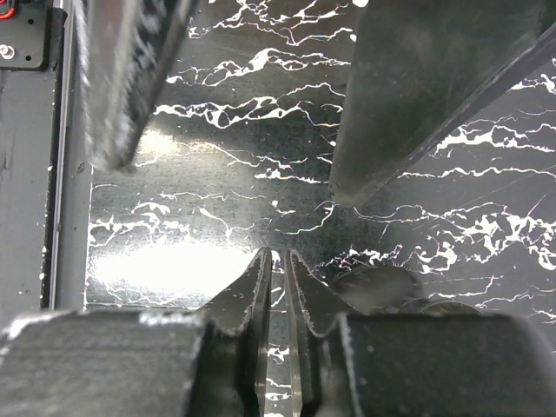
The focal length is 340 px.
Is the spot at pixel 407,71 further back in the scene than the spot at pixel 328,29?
No.
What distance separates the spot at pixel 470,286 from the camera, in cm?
36.3 cm.
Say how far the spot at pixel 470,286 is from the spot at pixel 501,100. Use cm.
21.0 cm.
